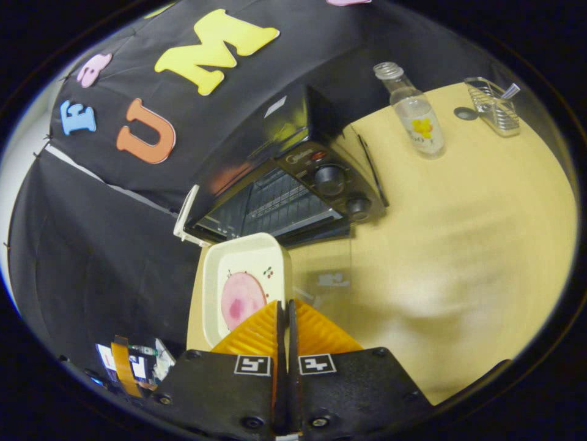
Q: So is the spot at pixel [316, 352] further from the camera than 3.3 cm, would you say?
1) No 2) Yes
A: 2)
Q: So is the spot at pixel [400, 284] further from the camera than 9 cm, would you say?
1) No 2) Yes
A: 2)
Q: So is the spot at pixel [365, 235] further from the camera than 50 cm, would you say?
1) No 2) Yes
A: 1)
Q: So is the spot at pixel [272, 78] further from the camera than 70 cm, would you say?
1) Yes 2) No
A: 2)
